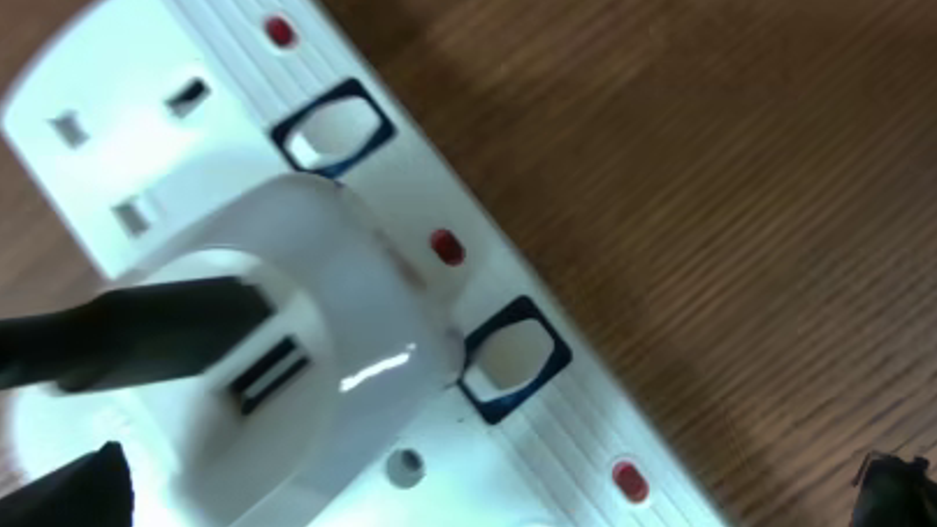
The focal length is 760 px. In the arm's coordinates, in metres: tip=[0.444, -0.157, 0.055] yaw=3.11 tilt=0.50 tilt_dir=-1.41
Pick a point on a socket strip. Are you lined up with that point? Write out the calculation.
Socket strip: pixel (529, 523)
Going straight down, the gripper lands at: (517, 428)
Offset right in the picture: about 0.003 m
Offset up in the picture: about -0.016 m
Picture right, in the arm's axes = (cos(yaw), sin(yaw)) = (cos(3.11), sin(3.11)) = (-1.000, 0.032)
Picture up, in the arm's axes = (-sin(yaw), cos(yaw)) = (-0.032, -1.000)
Move = offset right * picture right + offset up * picture up = 0.003 * (-1.000, 0.032) + (-0.016) * (-0.032, -1.000) = (-0.002, 0.016) m
New position = tip + move = (0.444, -0.157) + (-0.002, 0.016) = (0.442, -0.141) m
Distance to move = sqrt((-0.002)^2 + 0.016^2) = 0.016 m
Lined up (within 0.02 m)? 0.016 < 0.02, so yes
